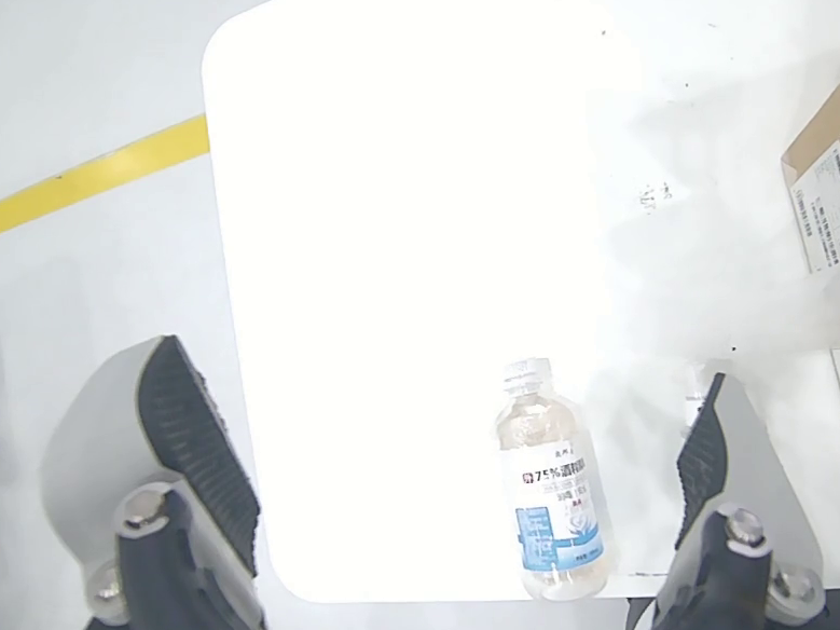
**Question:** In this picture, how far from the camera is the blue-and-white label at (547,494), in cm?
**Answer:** 36.9 centimetres

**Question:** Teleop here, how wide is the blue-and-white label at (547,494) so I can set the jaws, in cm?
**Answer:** 5.7 centimetres

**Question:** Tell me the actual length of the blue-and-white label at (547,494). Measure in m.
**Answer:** 0.090 metres

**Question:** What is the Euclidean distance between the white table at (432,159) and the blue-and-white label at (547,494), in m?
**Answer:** 0.300 metres

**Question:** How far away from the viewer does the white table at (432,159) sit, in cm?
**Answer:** 45.6 centimetres

